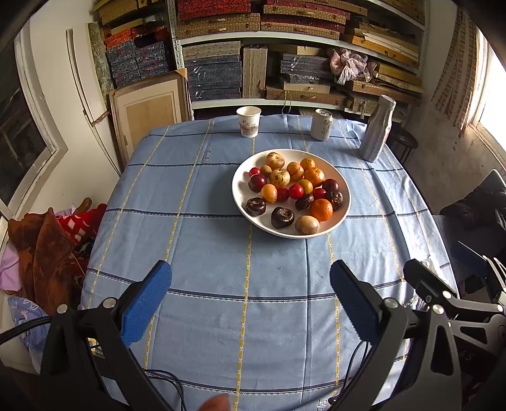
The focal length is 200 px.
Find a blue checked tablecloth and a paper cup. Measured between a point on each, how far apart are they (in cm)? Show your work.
Blue checked tablecloth: at (221, 253), depth ~ 34.8 cm
Paper cup: at (249, 121), depth ~ 52.6 cm
Gap in the image plane ~ 33.8 cm
Depth gap = 52.6 - 34.8 = 17.8 cm
Total distance = sqrt(gap in the image plane**2 + depth gap**2) = sqrt(33.8**2 + 17.8**2) = 38.2 cm
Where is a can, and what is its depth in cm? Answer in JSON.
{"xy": [322, 124], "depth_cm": 51.9}
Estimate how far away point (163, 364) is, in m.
0.22
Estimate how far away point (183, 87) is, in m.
1.07
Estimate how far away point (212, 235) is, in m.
0.37
